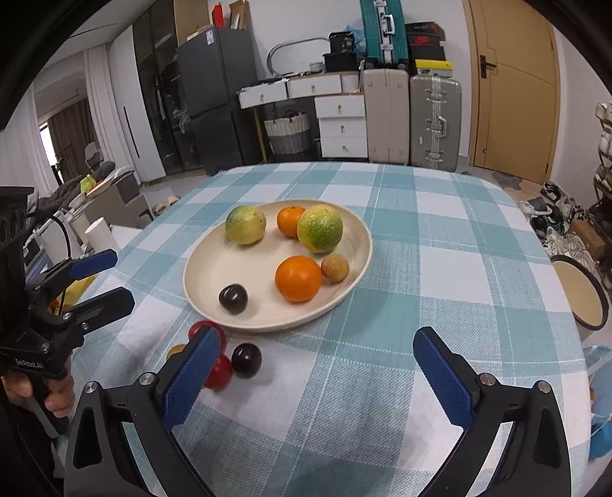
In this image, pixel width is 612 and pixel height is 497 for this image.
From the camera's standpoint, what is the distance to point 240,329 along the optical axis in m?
0.165

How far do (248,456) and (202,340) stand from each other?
9.8cm

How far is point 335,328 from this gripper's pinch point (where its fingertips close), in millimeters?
60

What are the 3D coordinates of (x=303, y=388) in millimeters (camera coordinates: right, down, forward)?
(-9, 89, 149)

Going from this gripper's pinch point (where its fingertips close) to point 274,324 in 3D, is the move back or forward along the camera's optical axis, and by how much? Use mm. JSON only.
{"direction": "forward", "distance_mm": 34}

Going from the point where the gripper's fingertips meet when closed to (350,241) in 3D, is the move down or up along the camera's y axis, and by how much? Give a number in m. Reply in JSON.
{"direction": "up", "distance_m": 0.060}

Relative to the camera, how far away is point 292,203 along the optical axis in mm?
307

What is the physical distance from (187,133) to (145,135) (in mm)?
780

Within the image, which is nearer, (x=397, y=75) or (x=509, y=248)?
(x=509, y=248)

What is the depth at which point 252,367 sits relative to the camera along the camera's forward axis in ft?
0.504

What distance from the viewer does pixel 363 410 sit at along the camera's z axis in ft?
0.434

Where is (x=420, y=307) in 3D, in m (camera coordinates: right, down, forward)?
(0.091, 0.038, 0.188)

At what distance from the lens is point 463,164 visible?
1723mm

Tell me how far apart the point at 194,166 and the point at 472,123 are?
2.891m

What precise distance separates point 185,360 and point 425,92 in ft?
5.499

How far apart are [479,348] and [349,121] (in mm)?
1727

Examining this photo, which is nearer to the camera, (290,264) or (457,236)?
(290,264)

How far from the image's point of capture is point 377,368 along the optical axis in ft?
0.505

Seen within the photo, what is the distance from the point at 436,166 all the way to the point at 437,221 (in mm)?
1451

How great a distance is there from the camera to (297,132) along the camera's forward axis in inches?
66.42

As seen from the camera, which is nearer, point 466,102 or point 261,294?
point 261,294

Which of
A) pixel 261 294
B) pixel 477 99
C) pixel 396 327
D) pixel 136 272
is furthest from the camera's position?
pixel 477 99

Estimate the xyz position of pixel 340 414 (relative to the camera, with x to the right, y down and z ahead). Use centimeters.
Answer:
(1.6, 10.0, 13.2)

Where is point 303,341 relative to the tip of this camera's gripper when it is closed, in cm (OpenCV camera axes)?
(-1.2, 2.6, 5.1)

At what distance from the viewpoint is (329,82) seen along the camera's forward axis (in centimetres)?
128.4

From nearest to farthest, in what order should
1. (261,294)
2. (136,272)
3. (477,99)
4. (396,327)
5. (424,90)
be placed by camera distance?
(396,327)
(261,294)
(136,272)
(424,90)
(477,99)

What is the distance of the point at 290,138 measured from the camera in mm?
1704
